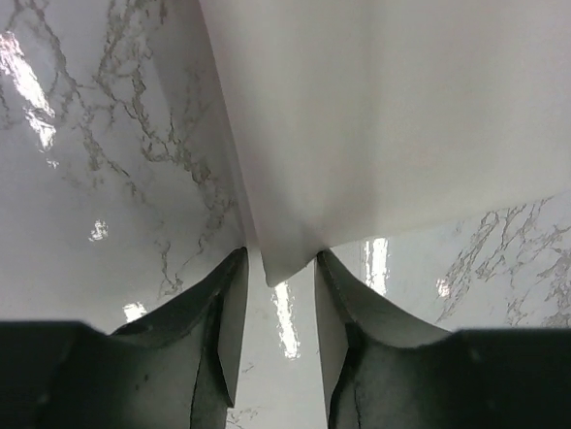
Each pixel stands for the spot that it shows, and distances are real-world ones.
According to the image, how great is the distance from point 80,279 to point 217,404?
0.081m

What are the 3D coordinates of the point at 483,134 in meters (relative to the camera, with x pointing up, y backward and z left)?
(0.032, -0.151, -0.079)

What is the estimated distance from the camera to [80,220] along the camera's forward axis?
0.122m

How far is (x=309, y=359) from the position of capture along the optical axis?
0.201m

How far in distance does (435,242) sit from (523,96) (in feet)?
0.250

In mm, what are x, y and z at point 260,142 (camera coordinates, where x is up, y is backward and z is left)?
(24, -124, 8)

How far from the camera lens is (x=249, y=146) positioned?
12.5 cm

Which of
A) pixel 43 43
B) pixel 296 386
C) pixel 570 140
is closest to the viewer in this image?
pixel 43 43

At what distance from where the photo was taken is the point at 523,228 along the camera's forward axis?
21.2 centimetres

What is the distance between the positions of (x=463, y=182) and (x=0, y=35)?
165 mm

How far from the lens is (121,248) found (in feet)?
0.432

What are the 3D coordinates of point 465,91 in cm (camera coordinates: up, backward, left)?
(4.5, -14.0, -6.7)

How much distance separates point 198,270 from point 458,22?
0.127 m

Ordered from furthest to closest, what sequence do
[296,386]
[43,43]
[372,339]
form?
[296,386] > [43,43] > [372,339]

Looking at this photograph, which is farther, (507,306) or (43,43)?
(507,306)

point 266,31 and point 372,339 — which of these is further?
point 266,31

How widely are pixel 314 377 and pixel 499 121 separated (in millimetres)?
156

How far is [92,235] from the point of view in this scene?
12.6cm

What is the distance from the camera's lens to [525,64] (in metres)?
0.139

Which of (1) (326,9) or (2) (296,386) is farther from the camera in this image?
(2) (296,386)

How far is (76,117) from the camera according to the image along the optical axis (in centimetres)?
10.7

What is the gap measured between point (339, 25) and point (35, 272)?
0.126 metres

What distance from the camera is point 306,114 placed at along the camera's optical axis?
0.410ft
